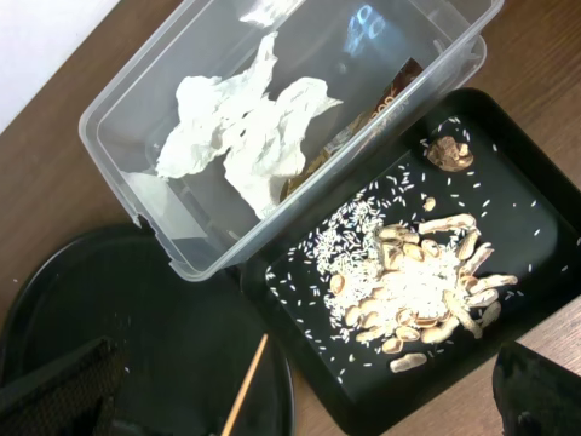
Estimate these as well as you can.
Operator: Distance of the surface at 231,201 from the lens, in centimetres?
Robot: 41.1 cm, roughly.
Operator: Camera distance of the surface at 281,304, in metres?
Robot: About 0.397 m from the camera.
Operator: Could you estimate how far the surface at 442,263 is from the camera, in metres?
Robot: Approximately 0.352 m.
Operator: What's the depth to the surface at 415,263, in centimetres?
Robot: It's 35.7 cm away.
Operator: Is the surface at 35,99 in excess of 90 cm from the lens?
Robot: no
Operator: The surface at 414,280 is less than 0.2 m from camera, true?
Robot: no
